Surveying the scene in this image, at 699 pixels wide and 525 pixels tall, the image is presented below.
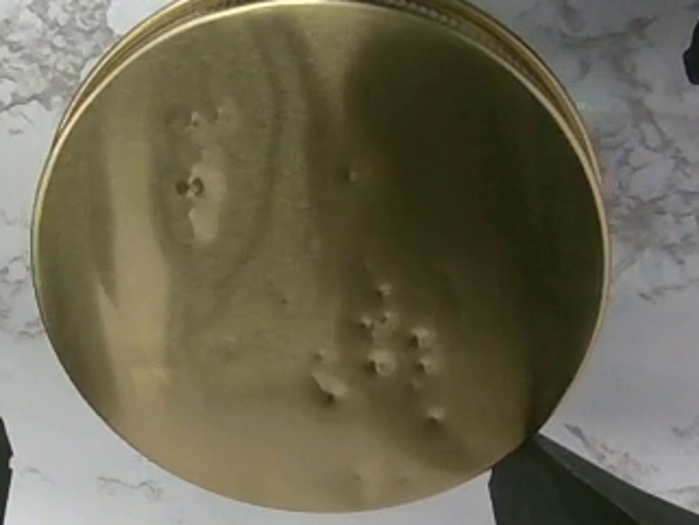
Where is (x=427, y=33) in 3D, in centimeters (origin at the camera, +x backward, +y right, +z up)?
(-10.6, 0.9, 2.7)

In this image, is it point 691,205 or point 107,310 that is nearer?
point 107,310

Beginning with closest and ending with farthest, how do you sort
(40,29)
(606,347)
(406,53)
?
(406,53) → (40,29) → (606,347)

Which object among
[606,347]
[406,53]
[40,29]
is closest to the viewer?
[406,53]

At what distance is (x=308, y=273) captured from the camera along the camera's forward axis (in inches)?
4.71

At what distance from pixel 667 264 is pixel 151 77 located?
0.128 m

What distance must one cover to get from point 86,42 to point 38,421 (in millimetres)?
103

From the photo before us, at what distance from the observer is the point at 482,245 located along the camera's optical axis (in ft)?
0.385

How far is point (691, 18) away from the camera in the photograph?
172mm

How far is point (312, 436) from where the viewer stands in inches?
5.18

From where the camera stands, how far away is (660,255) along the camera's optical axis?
19.2 centimetres

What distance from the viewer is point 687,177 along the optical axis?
18.4 cm

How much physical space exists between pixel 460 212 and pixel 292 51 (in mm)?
30

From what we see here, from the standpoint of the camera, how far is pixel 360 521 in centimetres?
22.9

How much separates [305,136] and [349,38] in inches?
0.52

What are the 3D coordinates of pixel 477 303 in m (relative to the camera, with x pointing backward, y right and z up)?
(-0.121, 0.018, -0.006)

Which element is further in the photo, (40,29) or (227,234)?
(40,29)

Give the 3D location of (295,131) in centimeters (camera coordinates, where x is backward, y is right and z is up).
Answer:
(-11.1, -0.7, 1.7)

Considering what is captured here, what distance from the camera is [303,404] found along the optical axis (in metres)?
0.129

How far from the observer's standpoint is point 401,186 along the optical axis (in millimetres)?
114

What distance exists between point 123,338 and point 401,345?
1.63 inches

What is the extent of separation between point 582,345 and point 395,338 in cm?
2.6

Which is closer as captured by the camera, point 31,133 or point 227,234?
point 227,234
